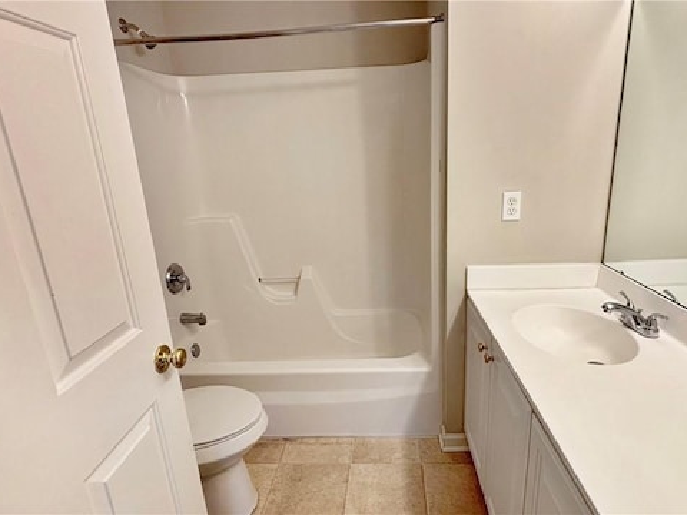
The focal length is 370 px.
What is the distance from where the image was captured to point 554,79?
127 centimetres

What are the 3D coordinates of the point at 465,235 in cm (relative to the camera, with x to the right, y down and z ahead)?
(49, -9, 144)

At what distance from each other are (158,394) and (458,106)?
1276 mm

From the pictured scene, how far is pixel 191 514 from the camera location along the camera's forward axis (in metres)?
0.97

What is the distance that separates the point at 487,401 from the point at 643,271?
696 mm

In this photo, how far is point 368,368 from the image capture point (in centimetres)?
167

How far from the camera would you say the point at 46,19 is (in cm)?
59

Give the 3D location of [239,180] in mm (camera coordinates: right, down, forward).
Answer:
(-591, -446, 2206)

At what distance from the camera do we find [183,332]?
6.45ft

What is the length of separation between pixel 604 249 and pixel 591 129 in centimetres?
47

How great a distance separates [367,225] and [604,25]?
1393mm

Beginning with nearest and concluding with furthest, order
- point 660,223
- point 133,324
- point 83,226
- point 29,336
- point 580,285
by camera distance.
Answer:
point 29,336, point 83,226, point 133,324, point 660,223, point 580,285

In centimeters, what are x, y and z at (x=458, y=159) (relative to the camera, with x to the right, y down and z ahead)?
(44, -37, 137)

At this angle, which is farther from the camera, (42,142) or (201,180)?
(201,180)

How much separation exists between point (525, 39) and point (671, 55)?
0.45 metres

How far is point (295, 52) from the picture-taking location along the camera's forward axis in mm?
2097

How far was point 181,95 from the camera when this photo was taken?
2088 millimetres

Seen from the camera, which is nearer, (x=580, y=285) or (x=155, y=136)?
(x=580, y=285)

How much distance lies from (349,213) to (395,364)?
933mm

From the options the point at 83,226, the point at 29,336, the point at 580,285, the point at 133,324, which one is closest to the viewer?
the point at 29,336

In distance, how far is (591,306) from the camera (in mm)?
1261

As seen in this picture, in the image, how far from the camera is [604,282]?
137 cm

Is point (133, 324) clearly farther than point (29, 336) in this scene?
Yes
